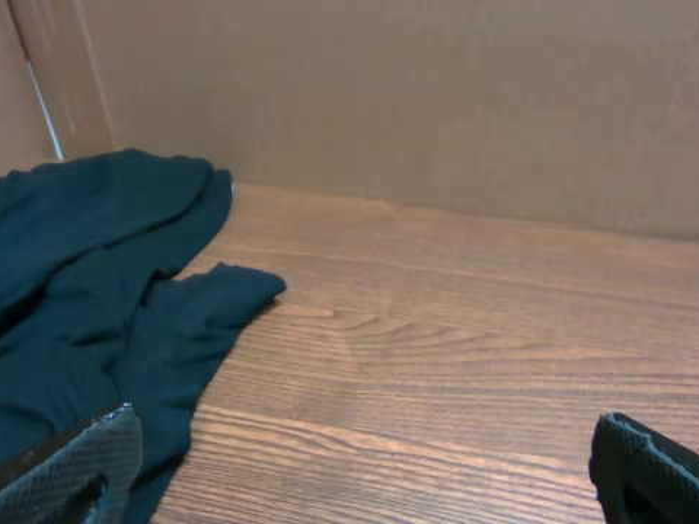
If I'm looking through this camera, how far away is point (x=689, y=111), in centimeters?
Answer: 49.9 centimeters
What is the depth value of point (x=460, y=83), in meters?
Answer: 0.521 meters
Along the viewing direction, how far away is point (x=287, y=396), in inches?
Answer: 12.6 inches
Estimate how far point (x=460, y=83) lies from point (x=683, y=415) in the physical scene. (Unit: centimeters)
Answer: 38.4 centimeters
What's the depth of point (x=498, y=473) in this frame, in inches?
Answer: 10.8 inches
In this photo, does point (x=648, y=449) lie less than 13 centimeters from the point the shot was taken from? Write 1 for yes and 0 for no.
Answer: 1
